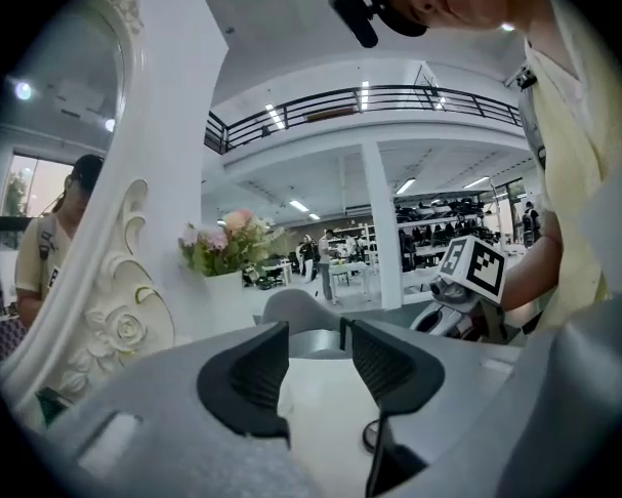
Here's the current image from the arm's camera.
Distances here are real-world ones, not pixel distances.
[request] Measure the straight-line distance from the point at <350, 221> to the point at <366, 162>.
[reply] 282 centimetres
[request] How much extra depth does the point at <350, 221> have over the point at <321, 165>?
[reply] 209 centimetres
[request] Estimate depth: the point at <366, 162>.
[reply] 189 centimetres
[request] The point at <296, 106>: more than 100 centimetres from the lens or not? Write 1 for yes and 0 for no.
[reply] 1
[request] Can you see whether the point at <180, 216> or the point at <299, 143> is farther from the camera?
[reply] the point at <299, 143>
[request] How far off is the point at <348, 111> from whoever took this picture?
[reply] 201 centimetres
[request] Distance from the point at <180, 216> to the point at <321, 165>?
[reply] 272 centimetres
